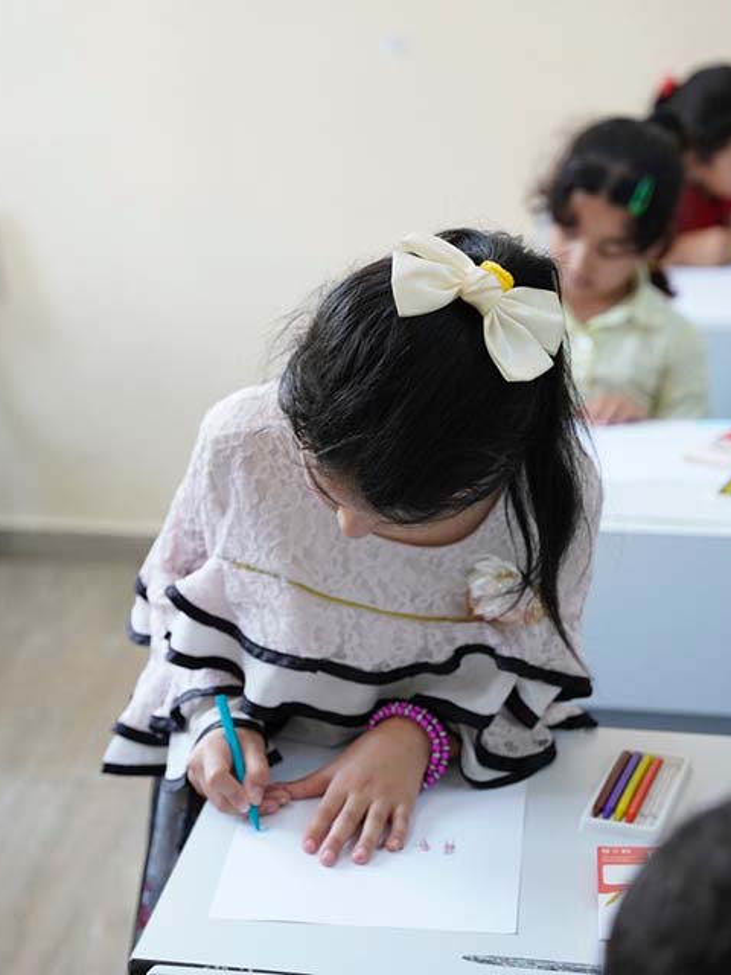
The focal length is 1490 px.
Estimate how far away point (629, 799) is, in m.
1.234
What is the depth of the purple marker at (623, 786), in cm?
124.9
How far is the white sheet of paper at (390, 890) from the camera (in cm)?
112.5
